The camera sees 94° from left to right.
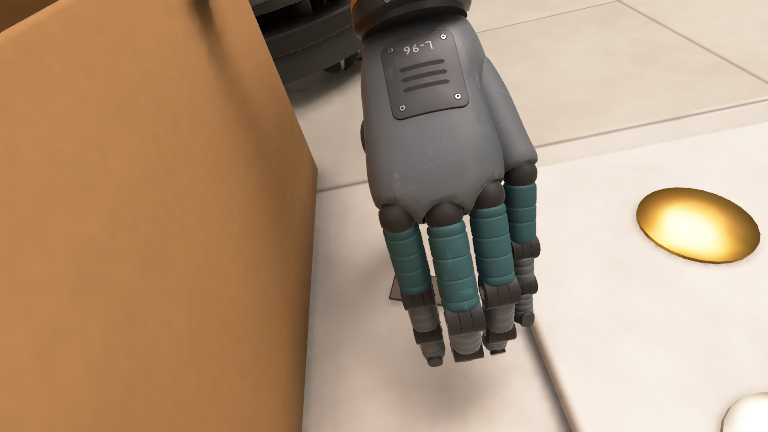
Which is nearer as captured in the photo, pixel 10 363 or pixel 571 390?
pixel 10 363

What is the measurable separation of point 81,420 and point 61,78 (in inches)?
3.56

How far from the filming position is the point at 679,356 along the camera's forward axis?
19.6cm

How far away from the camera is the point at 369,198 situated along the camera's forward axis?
0.348 meters

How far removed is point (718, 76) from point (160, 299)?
52.8 centimetres

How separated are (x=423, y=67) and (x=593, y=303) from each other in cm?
17.8

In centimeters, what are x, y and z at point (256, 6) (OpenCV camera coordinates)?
(-14.5, -23.8, 40.6)

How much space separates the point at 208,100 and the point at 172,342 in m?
0.117

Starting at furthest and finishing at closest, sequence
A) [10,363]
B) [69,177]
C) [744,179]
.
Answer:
[744,179] > [69,177] > [10,363]

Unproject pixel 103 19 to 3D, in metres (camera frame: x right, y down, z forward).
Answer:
(-0.094, -0.066, 0.119)

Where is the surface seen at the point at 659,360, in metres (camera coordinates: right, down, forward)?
(0.151, 0.079, 0.196)

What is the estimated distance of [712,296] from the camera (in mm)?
214

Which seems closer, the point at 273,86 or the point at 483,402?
the point at 483,402

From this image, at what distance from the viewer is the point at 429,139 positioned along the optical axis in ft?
0.499

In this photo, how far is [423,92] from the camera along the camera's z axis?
0.512 feet

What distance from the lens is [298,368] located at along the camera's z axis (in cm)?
22.7

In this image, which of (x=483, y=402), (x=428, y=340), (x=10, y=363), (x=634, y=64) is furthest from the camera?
(x=634, y=64)

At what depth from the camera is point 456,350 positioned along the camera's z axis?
0.176 m

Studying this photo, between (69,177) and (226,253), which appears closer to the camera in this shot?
(69,177)

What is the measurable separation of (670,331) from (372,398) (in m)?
0.179

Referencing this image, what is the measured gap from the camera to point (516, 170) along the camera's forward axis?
15.8 centimetres

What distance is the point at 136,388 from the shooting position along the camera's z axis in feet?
0.342

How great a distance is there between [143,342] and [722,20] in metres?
0.669
